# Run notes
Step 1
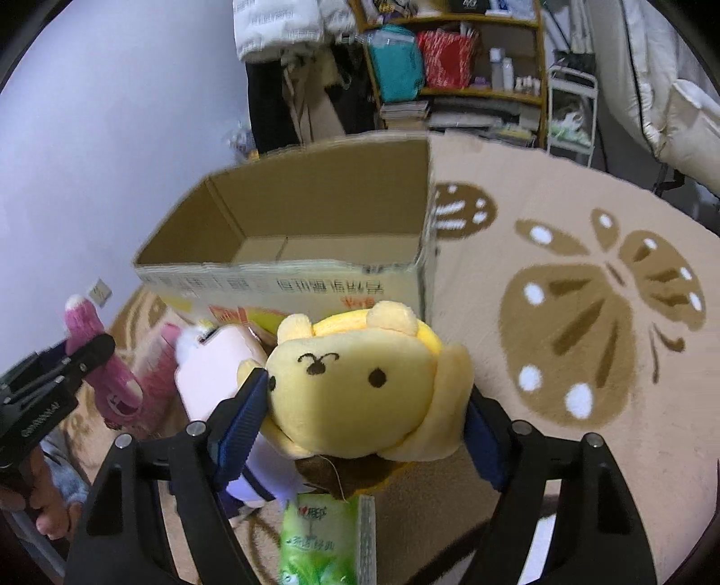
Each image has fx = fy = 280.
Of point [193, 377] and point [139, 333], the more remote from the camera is point [139, 333].
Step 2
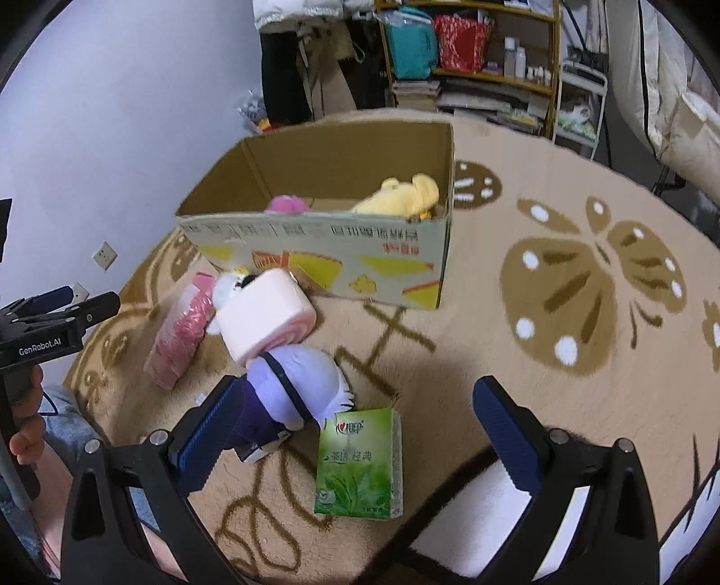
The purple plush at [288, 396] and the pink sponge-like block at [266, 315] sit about 6.9 centimeters from each other.
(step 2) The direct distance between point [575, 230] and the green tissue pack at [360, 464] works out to 34.2 centimeters.
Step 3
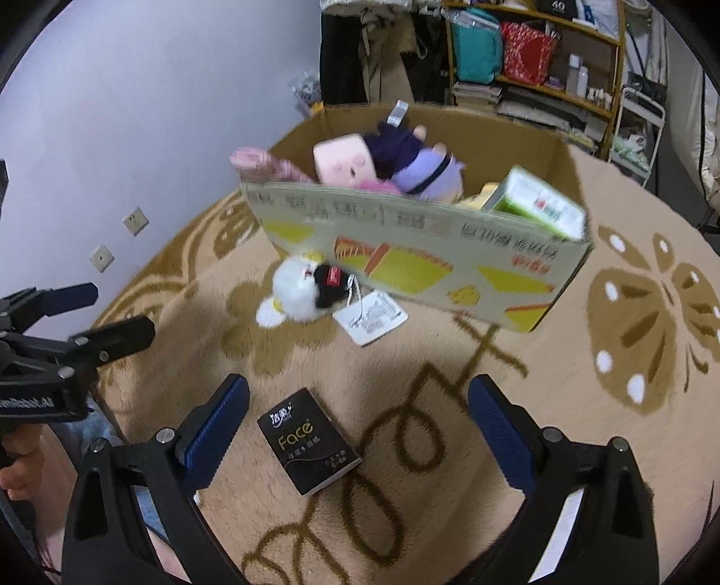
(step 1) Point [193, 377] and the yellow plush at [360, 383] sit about 15.1 centimeters from each other.
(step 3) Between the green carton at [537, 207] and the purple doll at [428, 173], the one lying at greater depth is the purple doll.
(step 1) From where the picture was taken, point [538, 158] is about 36.1 centimeters away.
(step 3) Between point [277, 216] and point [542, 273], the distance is 19.0 centimeters.
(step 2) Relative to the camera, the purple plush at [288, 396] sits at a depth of 17.1 centimeters.
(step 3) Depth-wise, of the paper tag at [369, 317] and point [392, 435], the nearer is point [392, 435].
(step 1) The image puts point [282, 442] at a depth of 10.1 centimeters.
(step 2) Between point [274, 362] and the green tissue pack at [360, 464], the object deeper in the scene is point [274, 362].
